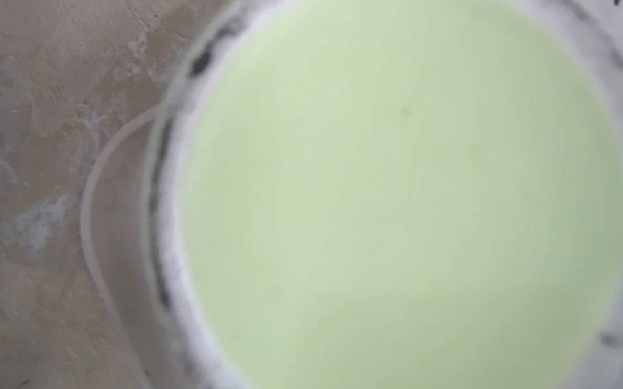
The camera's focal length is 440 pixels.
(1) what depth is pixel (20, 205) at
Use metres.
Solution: 0.169 metres
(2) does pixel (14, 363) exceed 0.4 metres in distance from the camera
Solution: No
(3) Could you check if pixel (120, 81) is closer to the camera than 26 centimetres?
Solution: Yes
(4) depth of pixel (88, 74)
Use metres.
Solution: 0.161 metres
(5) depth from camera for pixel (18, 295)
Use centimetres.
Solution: 17.3 centimetres
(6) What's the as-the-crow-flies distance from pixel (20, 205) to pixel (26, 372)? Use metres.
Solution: 0.055 metres
